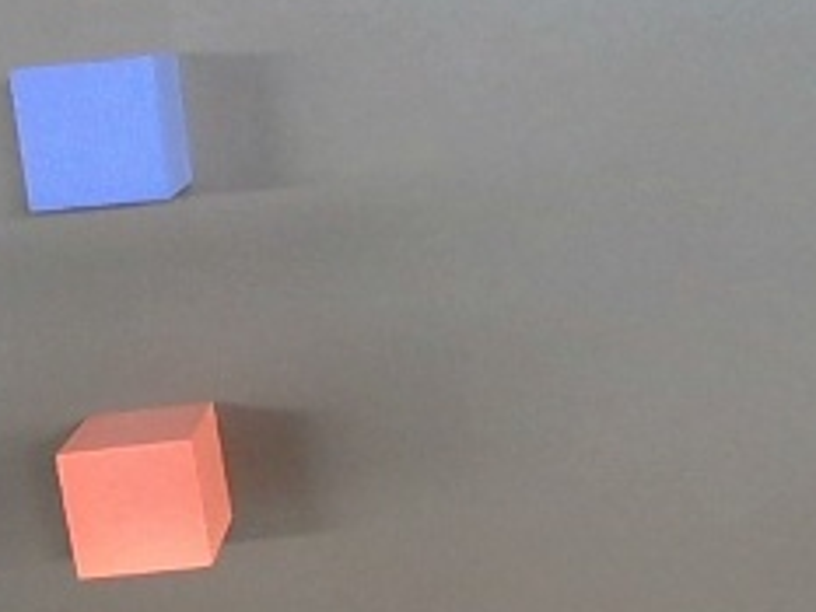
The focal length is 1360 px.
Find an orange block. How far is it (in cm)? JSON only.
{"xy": [138, 473], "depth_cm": 59.4}
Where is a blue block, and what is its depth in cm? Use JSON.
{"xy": [99, 124], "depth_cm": 55.8}
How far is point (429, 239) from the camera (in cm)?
62.8
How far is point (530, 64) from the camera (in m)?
0.61
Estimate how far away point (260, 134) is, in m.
0.62
